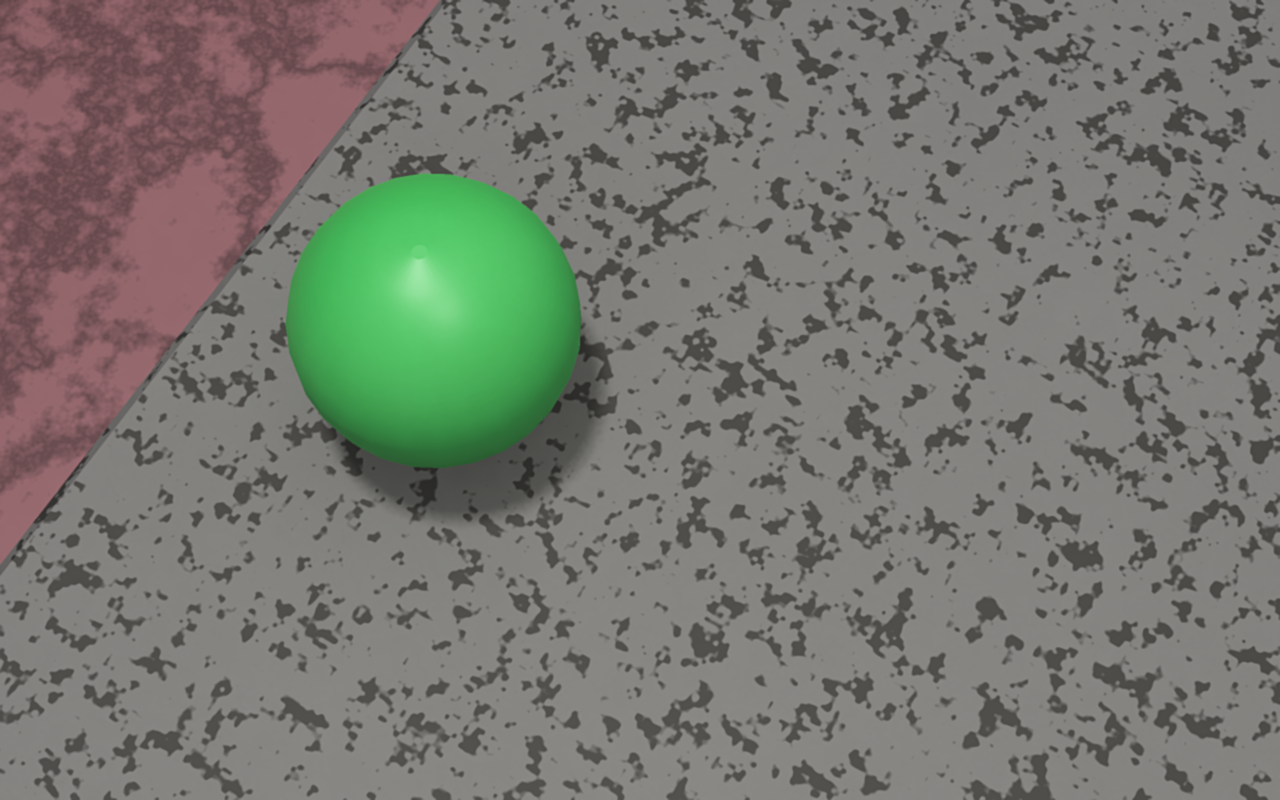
Find the depth of the spot at pixel (874, 282).

~29.4 centimeters

Find the depth of the ball near (433, 320).

~25.0 centimeters

Find the depth of the spot at pixel (505, 281).

~25.3 centimeters

